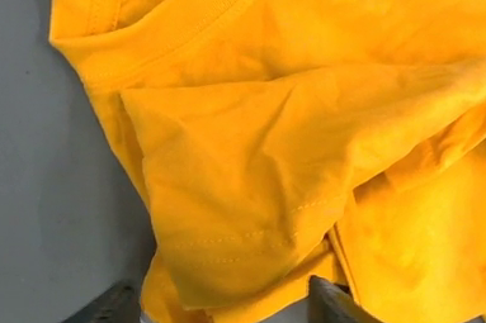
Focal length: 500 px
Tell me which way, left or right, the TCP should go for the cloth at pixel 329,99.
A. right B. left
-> A.
